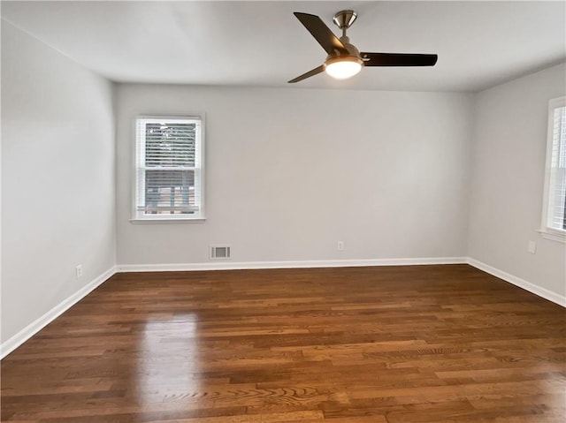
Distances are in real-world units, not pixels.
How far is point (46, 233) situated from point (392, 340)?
302 cm

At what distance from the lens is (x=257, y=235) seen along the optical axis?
4.62 metres

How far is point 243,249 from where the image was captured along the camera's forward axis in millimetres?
4621

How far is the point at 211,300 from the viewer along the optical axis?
349 cm

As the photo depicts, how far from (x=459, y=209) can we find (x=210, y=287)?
12.0 feet

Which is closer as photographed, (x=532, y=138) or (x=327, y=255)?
(x=532, y=138)

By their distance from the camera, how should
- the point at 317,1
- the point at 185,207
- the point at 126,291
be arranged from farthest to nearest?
the point at 185,207, the point at 126,291, the point at 317,1

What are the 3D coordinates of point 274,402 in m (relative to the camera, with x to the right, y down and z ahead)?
(-0.05, 1.10, 1.96)

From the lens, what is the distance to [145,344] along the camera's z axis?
8.52 feet

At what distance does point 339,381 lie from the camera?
2150 mm

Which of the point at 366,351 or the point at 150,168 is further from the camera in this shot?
the point at 150,168

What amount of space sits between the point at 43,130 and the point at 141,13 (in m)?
1.34

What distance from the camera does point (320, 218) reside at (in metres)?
4.69

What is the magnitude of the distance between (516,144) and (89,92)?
491cm

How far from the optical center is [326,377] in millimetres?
2195

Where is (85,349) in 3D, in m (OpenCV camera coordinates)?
(-1.47, 1.03, 2.52)

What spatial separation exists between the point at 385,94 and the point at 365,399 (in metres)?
3.90

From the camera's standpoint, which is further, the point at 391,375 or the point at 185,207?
the point at 185,207

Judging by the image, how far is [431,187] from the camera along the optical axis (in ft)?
15.8

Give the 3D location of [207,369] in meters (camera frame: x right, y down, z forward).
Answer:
(-0.51, 1.06, 2.27)

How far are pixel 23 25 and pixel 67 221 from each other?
1.66 m

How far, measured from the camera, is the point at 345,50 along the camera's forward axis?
2.12 m

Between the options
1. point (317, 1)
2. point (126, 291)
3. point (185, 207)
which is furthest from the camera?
point (185, 207)
